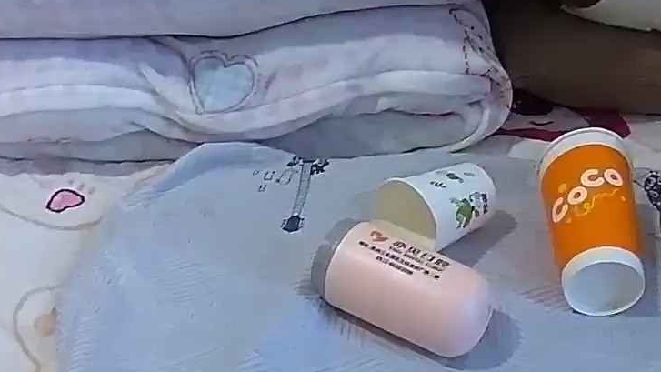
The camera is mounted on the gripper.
From the orange COCO paper cup at pixel (x=588, y=193), in which camera directions and by how much does the pink capsule bottle at pixel (x=371, y=271) lie? Left/right, up/down, forward/back please. 0.16 m left / 0.06 m down / 0.05 m back
width of the orange COCO paper cup at pixel (x=588, y=193) more than 0.03 m? Reply YES or NO. YES
From this view, does the pink capsule bottle at pixel (x=371, y=271) appear narrower than 0.12 m? Reply YES or NO. YES
